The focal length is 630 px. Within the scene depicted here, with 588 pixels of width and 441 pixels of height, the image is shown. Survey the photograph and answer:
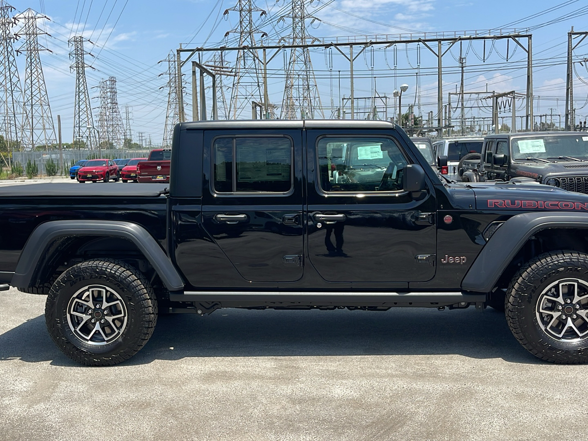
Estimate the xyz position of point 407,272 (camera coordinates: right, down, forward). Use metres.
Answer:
(0.92, 0.42, 5.10)

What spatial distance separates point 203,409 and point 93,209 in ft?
6.29

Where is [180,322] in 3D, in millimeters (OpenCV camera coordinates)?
(-1178, 1061, 6575)

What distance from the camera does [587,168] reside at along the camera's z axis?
10.8 m

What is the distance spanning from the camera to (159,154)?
98.2 feet

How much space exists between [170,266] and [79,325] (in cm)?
89

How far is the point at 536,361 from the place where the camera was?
510 centimetres

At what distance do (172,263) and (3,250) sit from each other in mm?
1433

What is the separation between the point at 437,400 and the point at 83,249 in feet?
10.3

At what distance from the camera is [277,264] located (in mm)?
5117

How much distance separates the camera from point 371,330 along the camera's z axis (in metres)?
6.14

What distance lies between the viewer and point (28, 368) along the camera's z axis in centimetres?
520

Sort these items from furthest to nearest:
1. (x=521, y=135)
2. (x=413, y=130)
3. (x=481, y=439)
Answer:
(x=413, y=130) > (x=521, y=135) > (x=481, y=439)

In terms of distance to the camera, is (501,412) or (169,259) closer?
(501,412)

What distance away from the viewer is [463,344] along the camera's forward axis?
562 centimetres

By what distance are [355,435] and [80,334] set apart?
251 centimetres

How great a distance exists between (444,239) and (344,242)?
0.80 meters

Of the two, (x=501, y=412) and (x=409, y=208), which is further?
(x=409, y=208)

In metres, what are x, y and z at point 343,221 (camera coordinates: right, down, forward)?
(0.39, 0.01, 5.06)

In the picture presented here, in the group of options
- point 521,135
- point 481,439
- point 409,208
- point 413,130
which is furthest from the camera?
point 413,130

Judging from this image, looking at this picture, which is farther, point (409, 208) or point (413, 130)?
point (413, 130)

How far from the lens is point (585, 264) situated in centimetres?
488

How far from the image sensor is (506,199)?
508cm
